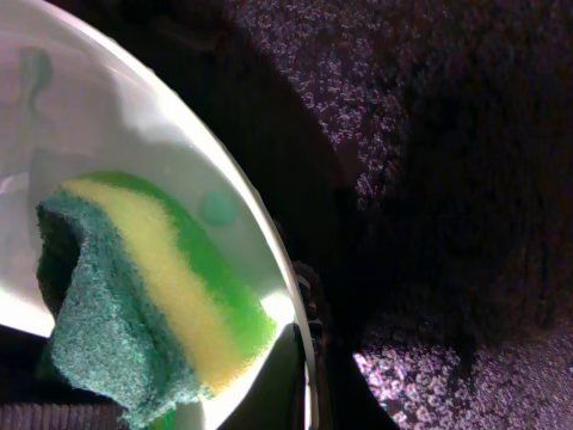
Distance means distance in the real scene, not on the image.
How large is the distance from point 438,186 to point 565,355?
46 mm

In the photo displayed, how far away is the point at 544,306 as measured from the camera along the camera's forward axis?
8.0cm

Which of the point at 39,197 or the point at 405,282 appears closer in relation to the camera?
the point at 405,282

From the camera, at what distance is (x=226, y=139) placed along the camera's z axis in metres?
0.10

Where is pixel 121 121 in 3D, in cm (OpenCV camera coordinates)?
(-4.4, -2.5, 10.6)

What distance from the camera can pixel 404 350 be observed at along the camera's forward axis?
0.305 feet

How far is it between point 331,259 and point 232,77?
4.9 centimetres

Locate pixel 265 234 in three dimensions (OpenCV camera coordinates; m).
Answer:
(-0.005, 0.005, 0.095)

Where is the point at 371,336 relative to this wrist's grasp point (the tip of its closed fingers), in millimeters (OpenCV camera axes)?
(17, -4, 0)

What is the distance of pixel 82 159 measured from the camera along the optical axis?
0.11 metres

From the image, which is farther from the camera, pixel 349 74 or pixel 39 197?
pixel 39 197

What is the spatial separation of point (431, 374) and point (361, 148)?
57 mm

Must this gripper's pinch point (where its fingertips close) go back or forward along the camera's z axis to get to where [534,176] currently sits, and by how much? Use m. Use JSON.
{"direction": "back", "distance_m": 0.020}

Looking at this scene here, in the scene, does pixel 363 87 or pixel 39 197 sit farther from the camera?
pixel 39 197

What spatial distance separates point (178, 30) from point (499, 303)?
0.316 ft

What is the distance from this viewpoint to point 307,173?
3.54 inches

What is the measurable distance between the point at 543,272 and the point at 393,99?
4.8 centimetres

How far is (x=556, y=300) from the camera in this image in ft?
0.26

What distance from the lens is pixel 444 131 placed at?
0.257 feet

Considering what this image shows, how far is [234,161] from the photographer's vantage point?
96mm

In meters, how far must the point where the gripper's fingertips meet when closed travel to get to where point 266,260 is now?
0.03

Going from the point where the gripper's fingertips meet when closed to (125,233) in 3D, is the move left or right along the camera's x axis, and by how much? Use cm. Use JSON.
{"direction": "left", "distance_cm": 4.0}

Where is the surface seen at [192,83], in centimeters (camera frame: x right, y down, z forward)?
(-2.2, -3.2, 9.4)

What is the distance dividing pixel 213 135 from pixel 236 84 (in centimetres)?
1.4

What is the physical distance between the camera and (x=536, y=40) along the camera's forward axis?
6.9 cm
